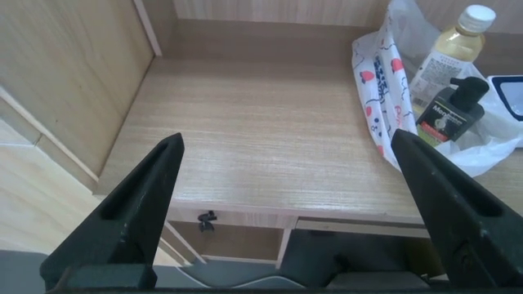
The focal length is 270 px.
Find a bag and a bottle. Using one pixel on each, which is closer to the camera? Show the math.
Bag: pixel (391, 50), depth ≈ 42.7 cm
Bottle: pixel (460, 42), depth ≈ 37.0 cm
Comparison: 37.0 < 42.7
Closer: bottle
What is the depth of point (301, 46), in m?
0.569
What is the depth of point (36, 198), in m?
0.443
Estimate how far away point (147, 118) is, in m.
0.458
